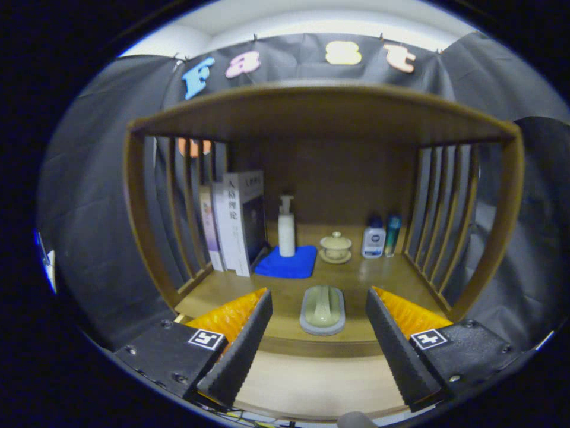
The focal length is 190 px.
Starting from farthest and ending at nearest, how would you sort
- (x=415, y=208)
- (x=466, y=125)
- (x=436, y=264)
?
(x=415, y=208) > (x=436, y=264) > (x=466, y=125)

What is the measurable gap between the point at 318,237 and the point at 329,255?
0.297 feet

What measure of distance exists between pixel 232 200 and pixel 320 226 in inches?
10.84

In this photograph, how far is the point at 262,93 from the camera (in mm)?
187

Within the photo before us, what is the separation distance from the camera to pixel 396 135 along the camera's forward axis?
0.33m

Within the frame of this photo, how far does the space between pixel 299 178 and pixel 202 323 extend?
0.48 m

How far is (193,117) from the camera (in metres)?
0.25

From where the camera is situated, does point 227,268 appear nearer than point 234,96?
No

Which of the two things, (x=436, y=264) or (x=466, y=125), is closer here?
(x=466, y=125)

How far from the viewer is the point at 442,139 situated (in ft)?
0.89

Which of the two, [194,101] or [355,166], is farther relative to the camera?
[355,166]

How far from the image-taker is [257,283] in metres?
0.41

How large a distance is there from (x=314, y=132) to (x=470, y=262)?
2.961 feet

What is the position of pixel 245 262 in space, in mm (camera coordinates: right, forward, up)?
(-94, 429, -125)

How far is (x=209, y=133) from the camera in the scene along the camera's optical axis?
0.37 metres

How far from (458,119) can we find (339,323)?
39.4 centimetres

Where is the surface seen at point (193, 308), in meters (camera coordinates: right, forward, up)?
(-0.194, 0.317, -0.208)

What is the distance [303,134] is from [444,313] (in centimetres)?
54.4

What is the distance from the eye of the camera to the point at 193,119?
25.9cm

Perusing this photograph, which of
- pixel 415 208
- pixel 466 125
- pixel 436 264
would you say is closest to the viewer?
pixel 466 125

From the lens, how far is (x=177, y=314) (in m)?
0.30

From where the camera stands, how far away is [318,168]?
19.86 inches

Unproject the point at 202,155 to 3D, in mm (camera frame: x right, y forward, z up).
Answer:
(-197, 405, 153)
